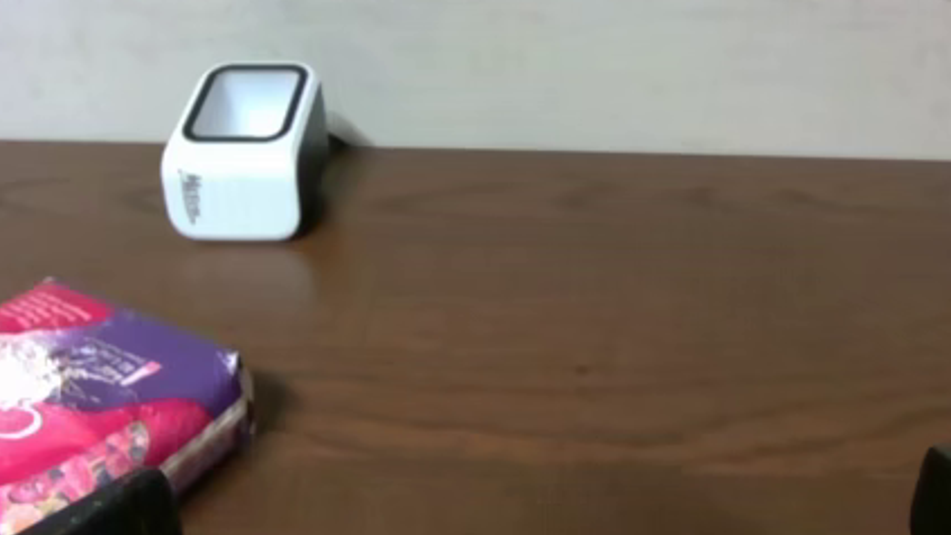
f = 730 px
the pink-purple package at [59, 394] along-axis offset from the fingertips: 149 mm.
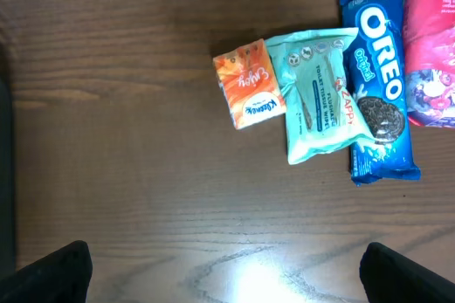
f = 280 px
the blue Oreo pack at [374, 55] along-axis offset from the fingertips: 200 mm.
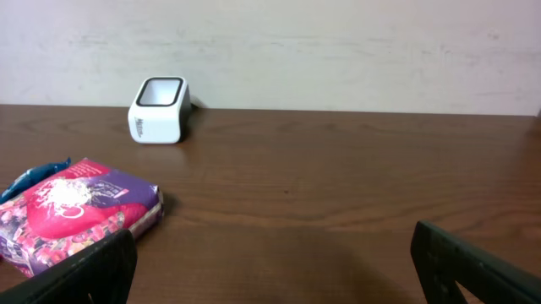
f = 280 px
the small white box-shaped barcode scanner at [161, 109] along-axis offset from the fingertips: 376 mm.
